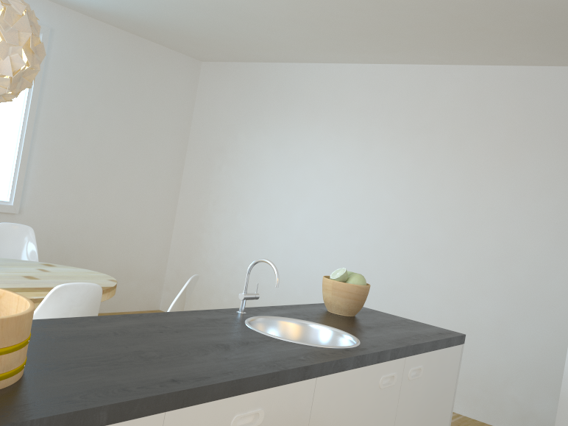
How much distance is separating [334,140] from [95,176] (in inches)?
88.2

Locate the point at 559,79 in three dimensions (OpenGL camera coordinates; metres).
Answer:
(2.03, 0.99, -4.84)

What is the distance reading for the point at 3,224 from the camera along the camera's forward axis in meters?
4.54

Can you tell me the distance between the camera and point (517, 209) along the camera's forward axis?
195 inches

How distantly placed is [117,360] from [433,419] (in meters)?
1.59

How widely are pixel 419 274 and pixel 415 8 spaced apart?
221 centimetres

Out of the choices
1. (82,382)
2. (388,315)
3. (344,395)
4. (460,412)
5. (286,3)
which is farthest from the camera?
(460,412)

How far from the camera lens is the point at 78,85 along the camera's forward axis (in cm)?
570

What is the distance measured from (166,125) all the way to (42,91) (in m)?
1.49

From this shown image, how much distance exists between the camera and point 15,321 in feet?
3.99

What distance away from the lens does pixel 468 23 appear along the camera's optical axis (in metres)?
4.19

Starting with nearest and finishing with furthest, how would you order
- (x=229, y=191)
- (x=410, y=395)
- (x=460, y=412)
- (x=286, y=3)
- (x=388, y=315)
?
(x=410, y=395) → (x=388, y=315) → (x=286, y=3) → (x=460, y=412) → (x=229, y=191)

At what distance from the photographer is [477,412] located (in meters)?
5.00

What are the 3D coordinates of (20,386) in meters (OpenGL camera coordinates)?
(-0.51, -0.33, -1.24)

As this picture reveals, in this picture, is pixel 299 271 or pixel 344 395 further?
pixel 299 271

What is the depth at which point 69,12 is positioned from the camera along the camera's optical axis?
5511mm

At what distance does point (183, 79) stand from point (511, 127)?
3.36 m

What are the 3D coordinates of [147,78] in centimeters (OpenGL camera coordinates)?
(-135, 133, -633)

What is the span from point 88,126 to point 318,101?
6.96ft

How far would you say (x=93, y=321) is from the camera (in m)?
1.87

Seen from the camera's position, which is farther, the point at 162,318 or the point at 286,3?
the point at 286,3

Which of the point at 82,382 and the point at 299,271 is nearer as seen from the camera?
the point at 82,382

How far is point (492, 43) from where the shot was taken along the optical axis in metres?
4.53
